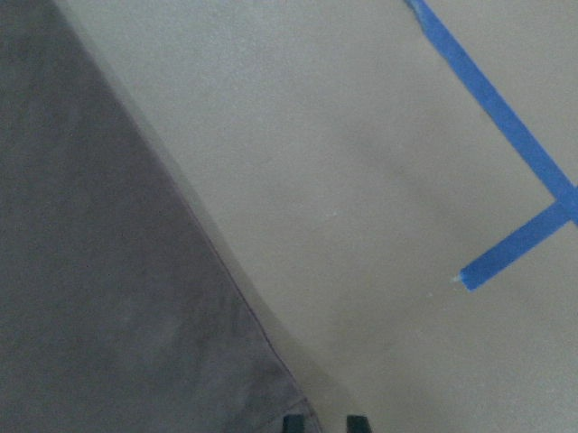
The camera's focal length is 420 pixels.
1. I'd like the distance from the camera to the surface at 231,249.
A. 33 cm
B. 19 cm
B. 19 cm
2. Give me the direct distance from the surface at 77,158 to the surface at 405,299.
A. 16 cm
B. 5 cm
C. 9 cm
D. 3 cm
A. 16 cm
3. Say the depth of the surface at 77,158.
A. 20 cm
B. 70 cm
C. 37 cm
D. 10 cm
A. 20 cm
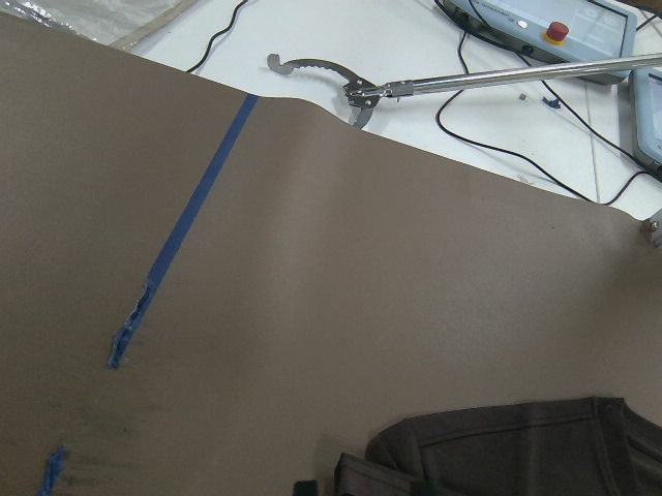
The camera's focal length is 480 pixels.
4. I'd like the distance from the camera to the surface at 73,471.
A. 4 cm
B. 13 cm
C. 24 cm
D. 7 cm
C. 24 cm
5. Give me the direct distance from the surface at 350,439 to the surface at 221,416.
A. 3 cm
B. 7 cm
B. 7 cm
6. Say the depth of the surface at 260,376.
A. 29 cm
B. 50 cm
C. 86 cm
A. 29 cm
